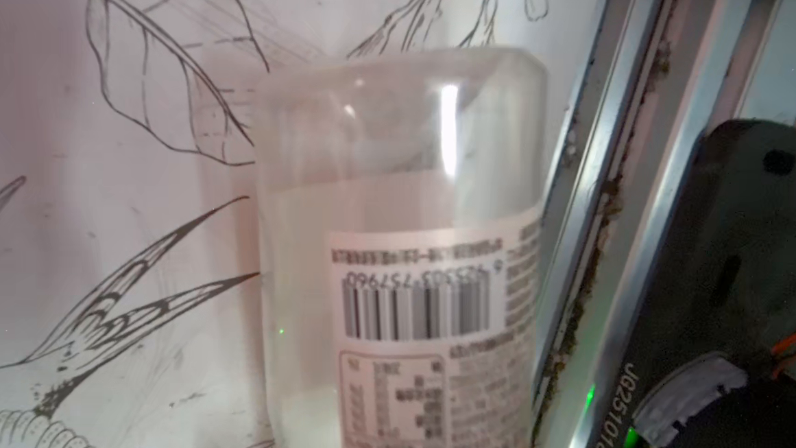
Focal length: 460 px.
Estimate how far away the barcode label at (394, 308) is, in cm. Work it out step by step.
Actual size ≈ 2.6 cm
Edges: (343, 312), (490, 303)
Size in the image = √((490 − 343)² + (312 − 303)²) = 147 px
Depth = focal length × actual size ÷ size in the image = 460 × 2.6 ÷ 147 = 8.1 cm
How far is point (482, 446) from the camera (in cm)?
8.7
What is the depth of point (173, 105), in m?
0.119
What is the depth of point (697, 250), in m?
0.139
